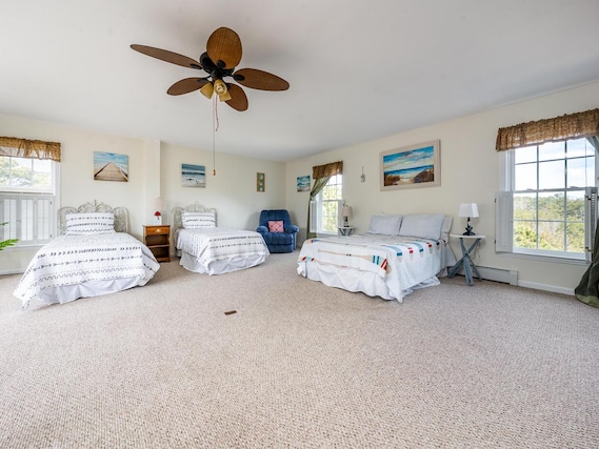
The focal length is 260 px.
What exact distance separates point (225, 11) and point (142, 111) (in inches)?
100

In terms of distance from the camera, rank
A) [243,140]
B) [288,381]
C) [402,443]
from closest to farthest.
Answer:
[402,443] < [288,381] < [243,140]

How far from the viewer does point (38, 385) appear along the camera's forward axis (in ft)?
4.82

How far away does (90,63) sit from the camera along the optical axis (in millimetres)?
2465

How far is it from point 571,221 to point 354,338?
3.28 metres

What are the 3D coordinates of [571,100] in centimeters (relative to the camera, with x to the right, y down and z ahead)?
(325, -149, 317)

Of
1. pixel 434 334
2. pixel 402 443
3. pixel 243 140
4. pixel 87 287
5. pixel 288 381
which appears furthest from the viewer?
pixel 243 140

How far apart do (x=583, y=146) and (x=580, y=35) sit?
62.1 inches

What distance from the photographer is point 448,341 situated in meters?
2.06

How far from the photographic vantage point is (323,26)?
2.03 metres

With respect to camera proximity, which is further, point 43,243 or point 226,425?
point 43,243

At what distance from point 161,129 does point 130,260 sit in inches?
98.7

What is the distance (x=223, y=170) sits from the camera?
20.7ft

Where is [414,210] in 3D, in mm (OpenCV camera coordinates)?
(2041, -245, 4654)

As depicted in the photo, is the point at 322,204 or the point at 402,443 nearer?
the point at 402,443

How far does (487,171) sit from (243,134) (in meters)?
4.01

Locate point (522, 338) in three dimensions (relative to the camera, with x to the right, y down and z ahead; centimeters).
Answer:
(180, 92, 213)

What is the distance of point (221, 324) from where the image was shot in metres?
2.31

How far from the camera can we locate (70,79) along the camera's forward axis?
2.75 metres

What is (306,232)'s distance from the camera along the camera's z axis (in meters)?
6.70

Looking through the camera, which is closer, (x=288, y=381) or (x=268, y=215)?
(x=288, y=381)

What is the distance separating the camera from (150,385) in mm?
1491

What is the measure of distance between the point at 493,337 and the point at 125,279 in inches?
156
